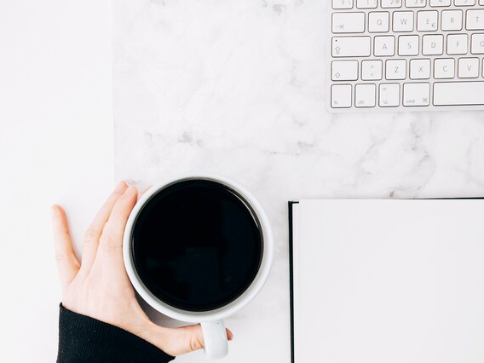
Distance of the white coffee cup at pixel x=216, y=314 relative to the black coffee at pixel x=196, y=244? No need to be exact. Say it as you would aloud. five centimetres
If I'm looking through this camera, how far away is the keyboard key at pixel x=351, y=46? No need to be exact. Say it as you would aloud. forty-five centimetres
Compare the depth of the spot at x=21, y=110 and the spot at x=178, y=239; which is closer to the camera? the spot at x=178, y=239
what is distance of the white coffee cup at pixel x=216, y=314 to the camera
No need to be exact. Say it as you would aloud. forty centimetres
